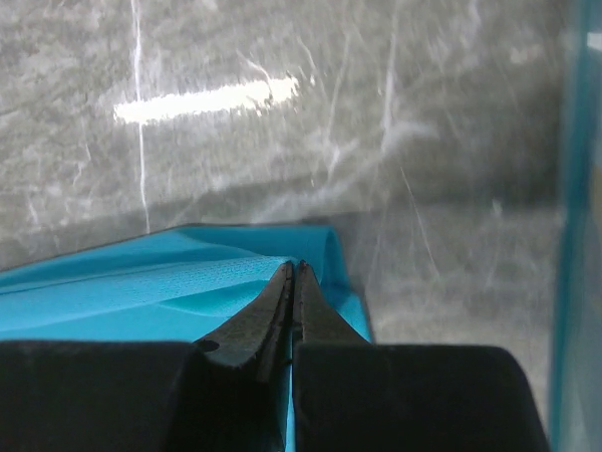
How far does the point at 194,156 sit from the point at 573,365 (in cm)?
20.8

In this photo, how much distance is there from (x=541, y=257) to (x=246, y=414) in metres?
0.16

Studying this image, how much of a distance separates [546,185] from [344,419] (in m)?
0.17

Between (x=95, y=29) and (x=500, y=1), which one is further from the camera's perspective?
(x=95, y=29)

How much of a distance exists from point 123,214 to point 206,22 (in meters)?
0.11

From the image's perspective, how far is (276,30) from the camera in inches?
6.43

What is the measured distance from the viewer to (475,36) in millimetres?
148

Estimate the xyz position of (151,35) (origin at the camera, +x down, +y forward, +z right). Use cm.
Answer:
(-8.5, 17.6, -6.7)

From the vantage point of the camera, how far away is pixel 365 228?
186mm

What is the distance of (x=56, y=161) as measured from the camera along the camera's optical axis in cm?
21.3

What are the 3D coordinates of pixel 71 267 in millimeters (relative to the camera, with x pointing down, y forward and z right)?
(24, 228, -132)

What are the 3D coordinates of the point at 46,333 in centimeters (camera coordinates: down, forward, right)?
(6.6, 24.1, -15.5)

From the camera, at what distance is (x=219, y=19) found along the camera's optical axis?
16.7 cm

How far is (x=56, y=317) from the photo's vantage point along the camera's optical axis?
233 millimetres

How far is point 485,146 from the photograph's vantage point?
6.34 inches

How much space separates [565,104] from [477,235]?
62 mm

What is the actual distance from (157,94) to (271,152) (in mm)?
60

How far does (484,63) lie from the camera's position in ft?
0.49

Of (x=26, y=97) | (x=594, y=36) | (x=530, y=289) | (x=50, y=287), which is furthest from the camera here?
(x=50, y=287)

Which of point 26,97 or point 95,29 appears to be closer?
point 95,29

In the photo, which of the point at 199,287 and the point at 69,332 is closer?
the point at 199,287

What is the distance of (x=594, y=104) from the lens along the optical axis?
14.5 cm

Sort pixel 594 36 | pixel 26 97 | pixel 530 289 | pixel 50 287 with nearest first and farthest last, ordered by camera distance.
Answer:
pixel 594 36 < pixel 530 289 < pixel 26 97 < pixel 50 287
